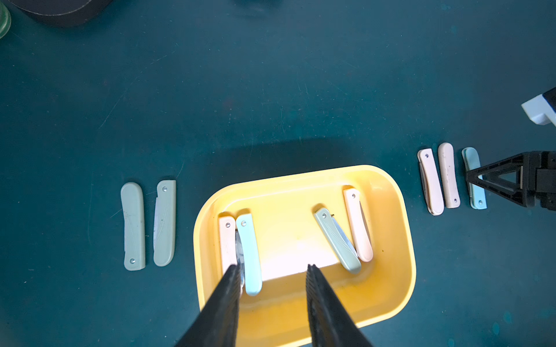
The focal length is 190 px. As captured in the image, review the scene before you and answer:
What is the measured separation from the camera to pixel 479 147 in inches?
12.94

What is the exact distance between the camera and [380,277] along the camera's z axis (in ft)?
0.836

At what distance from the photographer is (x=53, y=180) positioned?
0.776 feet

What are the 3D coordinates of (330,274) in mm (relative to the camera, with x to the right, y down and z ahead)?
(76, 136, 267)

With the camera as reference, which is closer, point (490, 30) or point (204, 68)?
point (204, 68)

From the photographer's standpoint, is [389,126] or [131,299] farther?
[389,126]

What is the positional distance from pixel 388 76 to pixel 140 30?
377 mm

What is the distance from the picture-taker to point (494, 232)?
0.317m

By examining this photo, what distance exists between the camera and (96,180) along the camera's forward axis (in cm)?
24.3

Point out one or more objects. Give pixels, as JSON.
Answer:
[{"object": "yellow storage box", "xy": [301, 178]}]

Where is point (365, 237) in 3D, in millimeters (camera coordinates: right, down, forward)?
(127, 90, 273)

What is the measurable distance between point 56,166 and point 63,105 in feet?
0.240

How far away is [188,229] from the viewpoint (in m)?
0.253

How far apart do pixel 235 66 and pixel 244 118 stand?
0.240 ft

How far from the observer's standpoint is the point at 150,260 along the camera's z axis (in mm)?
243

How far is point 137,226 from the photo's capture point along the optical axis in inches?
9.43

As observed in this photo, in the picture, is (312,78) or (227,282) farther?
(312,78)

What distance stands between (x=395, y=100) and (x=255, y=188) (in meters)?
0.267
